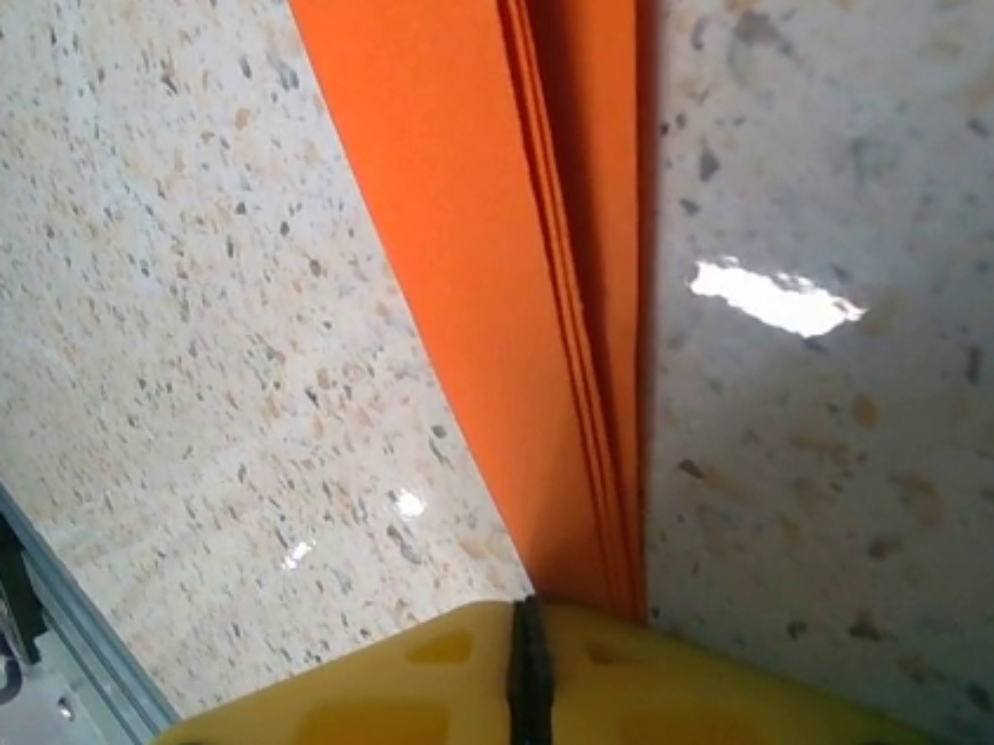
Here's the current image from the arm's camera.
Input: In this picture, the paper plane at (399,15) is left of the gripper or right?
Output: left
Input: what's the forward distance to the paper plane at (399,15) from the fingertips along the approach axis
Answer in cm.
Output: 1.0
